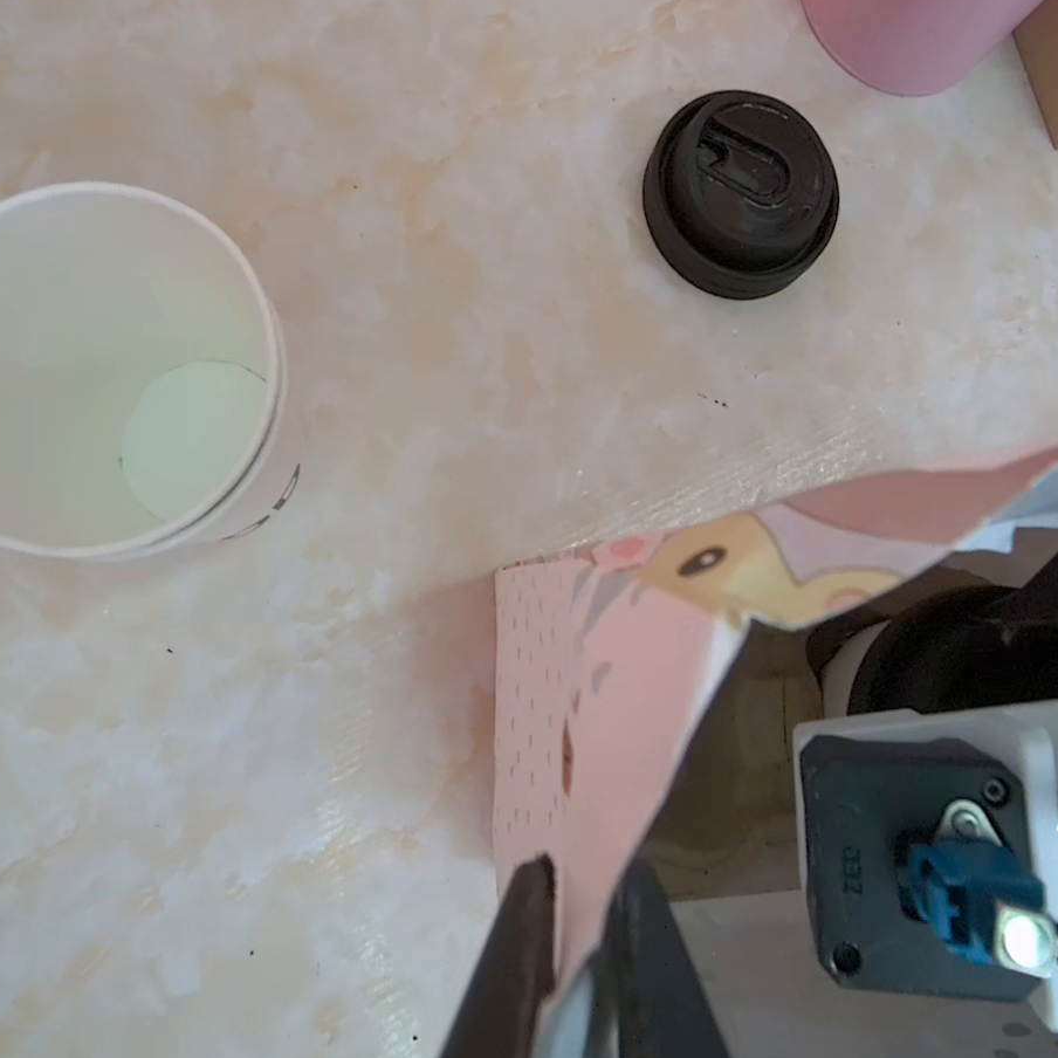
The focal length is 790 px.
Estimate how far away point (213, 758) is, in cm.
29.7
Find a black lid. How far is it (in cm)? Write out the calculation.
Location: (743, 192)
Opposite edges: (669, 263), (809, 123)
Span in the image = sqrt((809 - 669)^2 + (263 - 123)^2) = 198 px
Actual span ≈ 8.7 cm
Depth = focal length * actual span / span in the image = 790 * 8.7 / 198 = 34.7 cm
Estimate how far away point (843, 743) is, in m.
0.129
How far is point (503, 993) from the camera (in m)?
0.072
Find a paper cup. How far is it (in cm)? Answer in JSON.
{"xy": [96, 431], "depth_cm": 27.0}
